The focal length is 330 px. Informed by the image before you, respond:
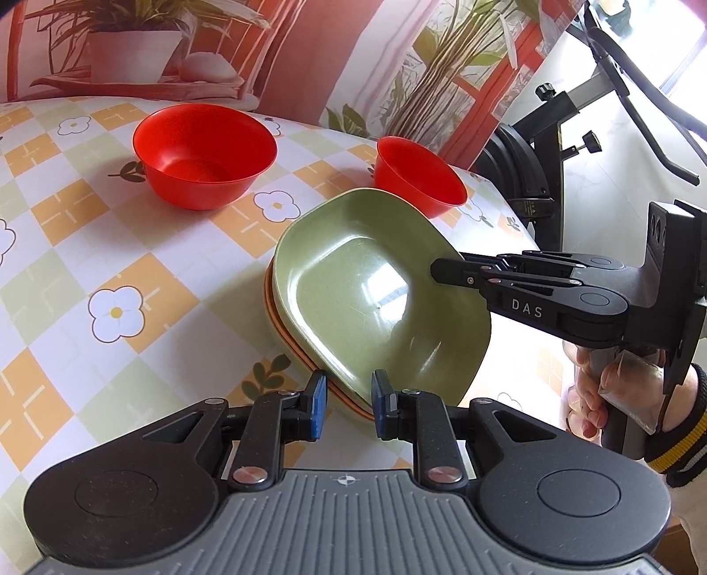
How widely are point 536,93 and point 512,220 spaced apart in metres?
0.436

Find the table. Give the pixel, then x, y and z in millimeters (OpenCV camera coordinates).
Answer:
[111, 248], at (-167, -36, 190)

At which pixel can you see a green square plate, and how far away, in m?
[376, 301], 0.220 m

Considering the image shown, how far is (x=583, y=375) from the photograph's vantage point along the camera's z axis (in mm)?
189

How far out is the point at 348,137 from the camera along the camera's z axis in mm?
425

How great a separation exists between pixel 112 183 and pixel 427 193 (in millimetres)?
350

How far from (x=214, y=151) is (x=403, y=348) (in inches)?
9.29

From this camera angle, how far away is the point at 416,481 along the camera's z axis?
0.193ft

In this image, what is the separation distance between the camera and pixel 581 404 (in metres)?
0.195

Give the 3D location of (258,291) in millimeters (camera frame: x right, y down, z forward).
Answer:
(-62, -5, 229)

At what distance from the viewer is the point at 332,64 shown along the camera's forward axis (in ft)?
1.420

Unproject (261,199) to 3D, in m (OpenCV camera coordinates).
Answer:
(-0.076, -0.088, 0.279)

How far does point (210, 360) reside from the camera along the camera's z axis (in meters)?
0.187

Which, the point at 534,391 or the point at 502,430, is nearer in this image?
the point at 502,430

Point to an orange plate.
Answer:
(283, 330)

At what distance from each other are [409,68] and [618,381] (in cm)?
56.1

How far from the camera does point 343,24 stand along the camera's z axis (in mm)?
368

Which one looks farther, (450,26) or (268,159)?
(450,26)

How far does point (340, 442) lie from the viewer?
0.197 meters

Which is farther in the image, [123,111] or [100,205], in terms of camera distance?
[123,111]
